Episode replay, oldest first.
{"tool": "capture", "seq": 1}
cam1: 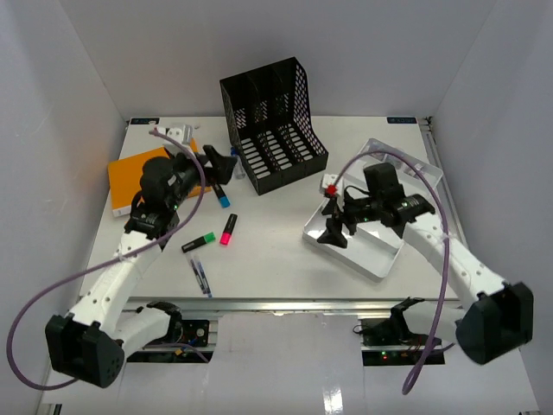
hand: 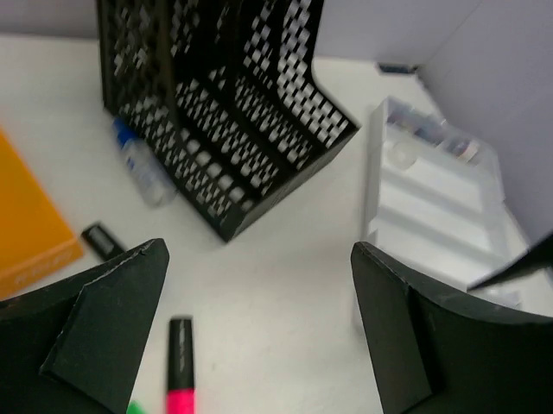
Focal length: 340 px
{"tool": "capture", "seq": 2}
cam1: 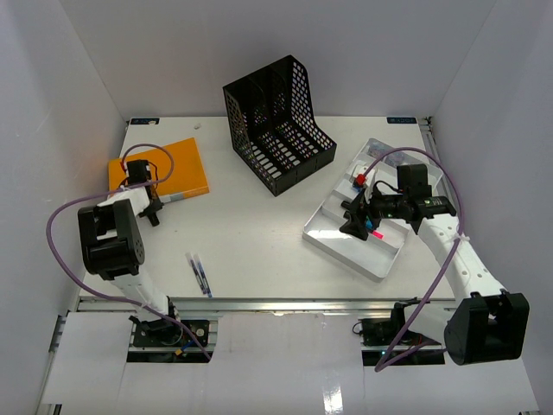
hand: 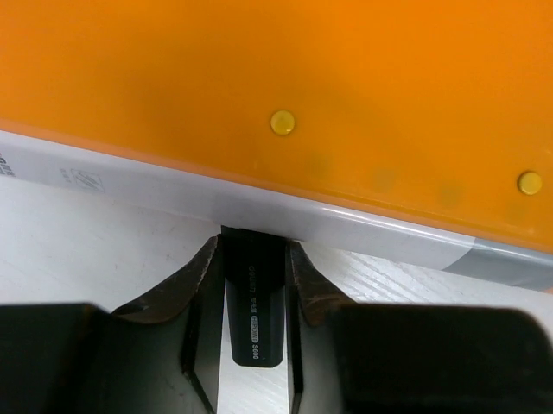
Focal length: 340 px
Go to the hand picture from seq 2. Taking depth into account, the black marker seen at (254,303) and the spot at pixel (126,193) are 2.7 inches apart.
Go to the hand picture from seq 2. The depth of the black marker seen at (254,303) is 5.7 inches.
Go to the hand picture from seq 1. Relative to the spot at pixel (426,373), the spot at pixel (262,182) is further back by 16.3 inches.
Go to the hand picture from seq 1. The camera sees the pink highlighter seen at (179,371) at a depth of 13.2 inches.
